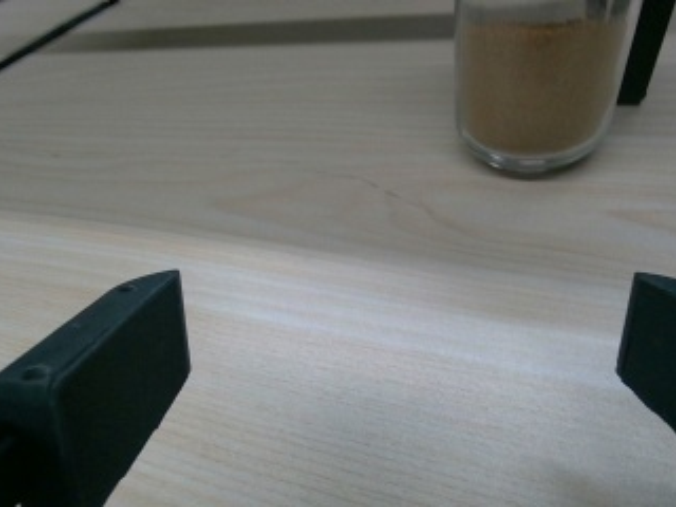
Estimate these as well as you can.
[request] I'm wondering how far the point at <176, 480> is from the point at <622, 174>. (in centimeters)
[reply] roughly 21.0 centimeters
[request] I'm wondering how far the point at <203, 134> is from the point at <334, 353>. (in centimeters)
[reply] roughly 18.9 centimeters
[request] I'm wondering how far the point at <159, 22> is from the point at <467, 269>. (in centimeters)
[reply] roughly 43.7 centimeters
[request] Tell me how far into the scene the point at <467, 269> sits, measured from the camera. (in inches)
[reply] roughly 7.0 inches
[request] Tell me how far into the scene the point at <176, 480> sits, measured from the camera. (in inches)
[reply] roughly 5.7 inches
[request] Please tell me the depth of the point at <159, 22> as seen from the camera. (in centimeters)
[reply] roughly 46.4 centimeters
